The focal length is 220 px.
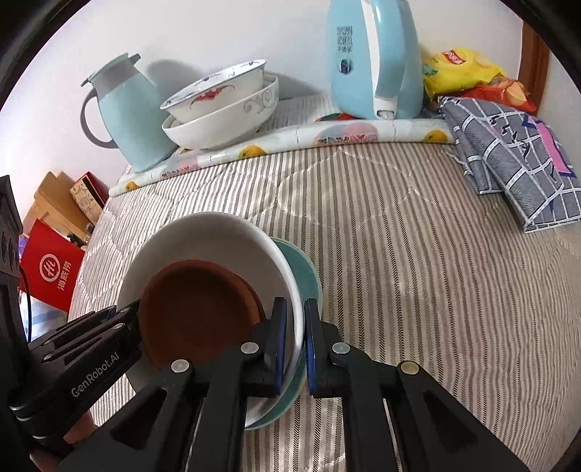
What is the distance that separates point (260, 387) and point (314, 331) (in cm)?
3.3

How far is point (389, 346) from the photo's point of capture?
14.6cm

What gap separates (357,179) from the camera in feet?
0.750

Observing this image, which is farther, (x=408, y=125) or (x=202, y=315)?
(x=408, y=125)

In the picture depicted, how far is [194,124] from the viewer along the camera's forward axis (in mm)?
226

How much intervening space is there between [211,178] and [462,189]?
1.047 ft

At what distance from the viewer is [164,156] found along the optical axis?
1.122 ft

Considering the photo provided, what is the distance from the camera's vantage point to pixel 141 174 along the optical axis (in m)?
0.314

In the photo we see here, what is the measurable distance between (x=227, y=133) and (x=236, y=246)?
199 millimetres

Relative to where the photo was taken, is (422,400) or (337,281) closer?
(422,400)

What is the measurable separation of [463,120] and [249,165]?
0.906ft

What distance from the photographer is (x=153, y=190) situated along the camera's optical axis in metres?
0.310

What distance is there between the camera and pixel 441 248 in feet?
0.564

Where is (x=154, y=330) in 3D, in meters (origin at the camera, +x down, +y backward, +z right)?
(0.047, -0.102, -0.080)

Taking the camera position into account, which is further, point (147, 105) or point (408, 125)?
point (147, 105)

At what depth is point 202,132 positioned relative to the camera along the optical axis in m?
0.241

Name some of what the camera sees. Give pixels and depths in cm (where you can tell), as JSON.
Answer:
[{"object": "thermos jug", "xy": [127, 113], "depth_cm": 24.6}, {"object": "pale blue kettle", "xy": [370, 61]}, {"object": "checked cloth", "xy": [508, 160]}]

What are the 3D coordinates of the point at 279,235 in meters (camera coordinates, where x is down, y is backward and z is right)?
(-0.012, -0.213, -0.014)
